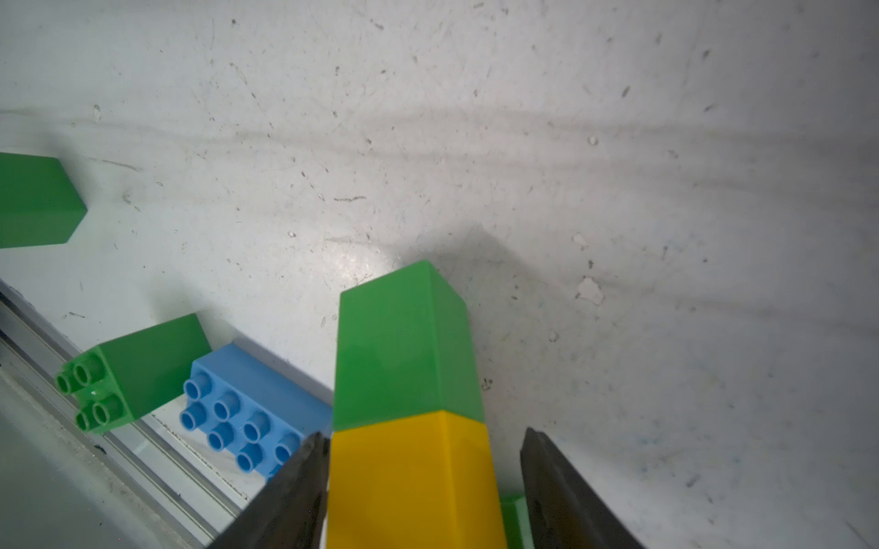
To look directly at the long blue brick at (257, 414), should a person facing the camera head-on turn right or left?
right

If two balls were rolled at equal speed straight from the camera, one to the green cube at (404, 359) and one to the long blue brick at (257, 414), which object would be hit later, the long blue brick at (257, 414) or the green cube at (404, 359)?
the long blue brick

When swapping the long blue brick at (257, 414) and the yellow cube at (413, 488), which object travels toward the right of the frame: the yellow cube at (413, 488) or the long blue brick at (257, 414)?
the long blue brick

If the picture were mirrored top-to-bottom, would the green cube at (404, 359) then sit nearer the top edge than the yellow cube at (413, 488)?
no

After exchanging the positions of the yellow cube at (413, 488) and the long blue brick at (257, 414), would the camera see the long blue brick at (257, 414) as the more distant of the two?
no

